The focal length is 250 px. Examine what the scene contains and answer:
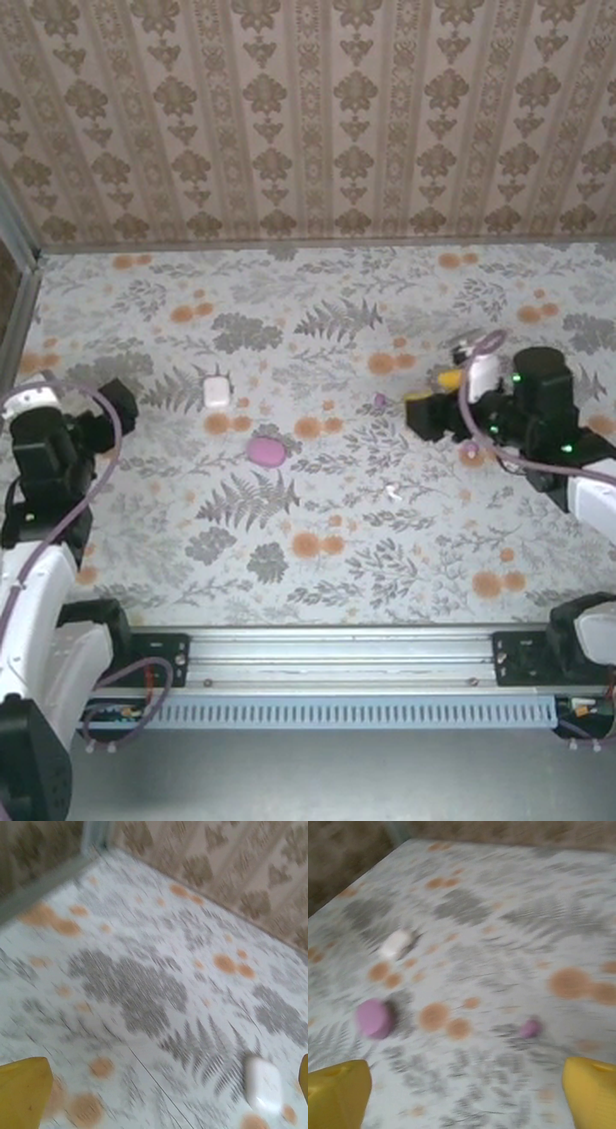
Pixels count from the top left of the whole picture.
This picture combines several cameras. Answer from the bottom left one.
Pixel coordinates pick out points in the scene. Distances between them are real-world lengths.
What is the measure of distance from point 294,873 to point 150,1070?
442 mm

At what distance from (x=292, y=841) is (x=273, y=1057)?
0.372 metres

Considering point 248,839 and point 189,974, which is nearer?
point 189,974

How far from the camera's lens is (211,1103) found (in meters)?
0.259

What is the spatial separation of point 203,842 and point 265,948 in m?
0.240

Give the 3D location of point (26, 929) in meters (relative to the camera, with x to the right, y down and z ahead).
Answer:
(-0.155, -0.055, 0.314)

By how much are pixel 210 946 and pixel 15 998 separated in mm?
291

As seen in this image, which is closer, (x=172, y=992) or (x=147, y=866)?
(x=172, y=992)

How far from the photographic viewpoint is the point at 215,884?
522 mm

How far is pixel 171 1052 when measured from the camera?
27.8cm

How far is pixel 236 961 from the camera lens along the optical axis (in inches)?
16.40

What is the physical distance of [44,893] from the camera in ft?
1.184

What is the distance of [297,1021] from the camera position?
37.9cm

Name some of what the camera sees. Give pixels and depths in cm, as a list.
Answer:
- white block [262, 1083]: 26.8 cm

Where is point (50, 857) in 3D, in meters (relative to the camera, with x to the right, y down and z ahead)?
(-0.180, -0.207, 0.448)

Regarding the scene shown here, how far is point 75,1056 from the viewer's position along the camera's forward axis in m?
0.244

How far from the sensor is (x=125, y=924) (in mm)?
379

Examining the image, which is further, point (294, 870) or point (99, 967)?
point (294, 870)
